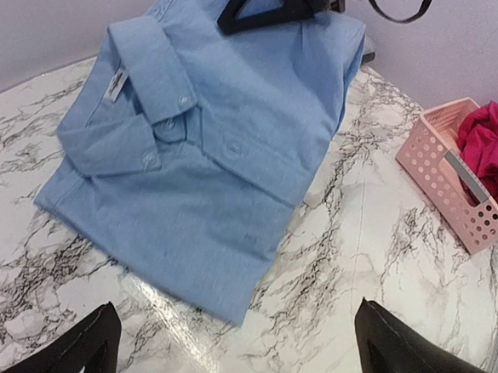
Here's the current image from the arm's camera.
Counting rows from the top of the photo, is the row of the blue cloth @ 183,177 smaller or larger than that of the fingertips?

smaller

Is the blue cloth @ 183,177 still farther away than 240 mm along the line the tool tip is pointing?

no

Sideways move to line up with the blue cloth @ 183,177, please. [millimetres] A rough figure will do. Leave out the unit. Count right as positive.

-44

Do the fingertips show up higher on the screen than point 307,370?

yes

